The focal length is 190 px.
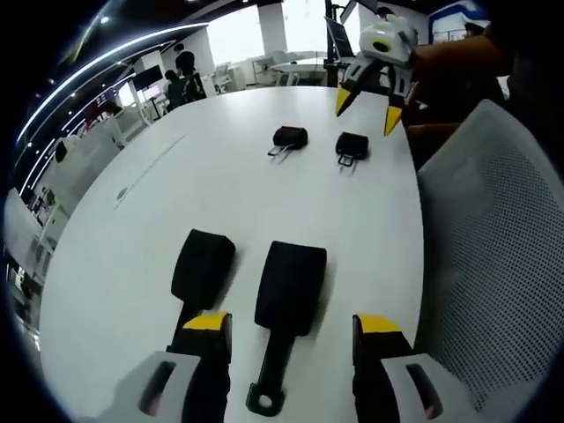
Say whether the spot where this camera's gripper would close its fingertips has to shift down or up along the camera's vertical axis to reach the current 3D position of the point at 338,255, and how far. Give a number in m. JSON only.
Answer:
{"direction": "up", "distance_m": 0.029}

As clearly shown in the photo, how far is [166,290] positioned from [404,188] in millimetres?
334

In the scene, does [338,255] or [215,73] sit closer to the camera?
[338,255]

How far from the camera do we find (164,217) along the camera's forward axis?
243mm

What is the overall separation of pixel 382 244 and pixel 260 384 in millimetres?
179

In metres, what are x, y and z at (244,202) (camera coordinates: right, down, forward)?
(-0.060, -0.031, 0.237)

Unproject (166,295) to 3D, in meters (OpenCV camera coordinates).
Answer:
(-0.144, 0.081, 0.170)

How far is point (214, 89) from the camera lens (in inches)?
109.45

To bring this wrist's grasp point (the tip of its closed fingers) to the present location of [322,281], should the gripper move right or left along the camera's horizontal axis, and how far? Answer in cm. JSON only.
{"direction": "right", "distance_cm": 2.1}

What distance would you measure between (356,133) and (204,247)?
328 mm

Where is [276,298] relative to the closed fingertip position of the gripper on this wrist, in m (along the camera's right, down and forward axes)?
(-0.015, -0.003, 0.021)

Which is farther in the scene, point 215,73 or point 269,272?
point 215,73

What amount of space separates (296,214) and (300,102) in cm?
41.6

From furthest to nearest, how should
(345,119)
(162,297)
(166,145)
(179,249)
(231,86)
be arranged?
(231,86) → (166,145) → (345,119) → (179,249) → (162,297)

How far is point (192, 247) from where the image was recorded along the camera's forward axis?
0.167 m

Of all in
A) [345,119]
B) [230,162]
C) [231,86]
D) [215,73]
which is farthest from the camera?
[231,86]

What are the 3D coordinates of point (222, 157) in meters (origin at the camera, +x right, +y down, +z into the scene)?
(-0.126, -0.126, 0.312)

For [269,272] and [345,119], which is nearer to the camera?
[269,272]

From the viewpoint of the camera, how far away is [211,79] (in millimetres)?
2696

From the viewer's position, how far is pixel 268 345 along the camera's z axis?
131 mm

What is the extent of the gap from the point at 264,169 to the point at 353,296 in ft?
0.700

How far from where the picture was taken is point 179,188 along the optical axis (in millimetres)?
280

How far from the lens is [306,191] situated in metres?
0.236

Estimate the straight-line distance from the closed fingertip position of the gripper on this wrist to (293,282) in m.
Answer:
0.028

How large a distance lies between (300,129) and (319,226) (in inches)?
7.37

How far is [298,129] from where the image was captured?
28.9 centimetres

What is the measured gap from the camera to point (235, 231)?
21.1 centimetres
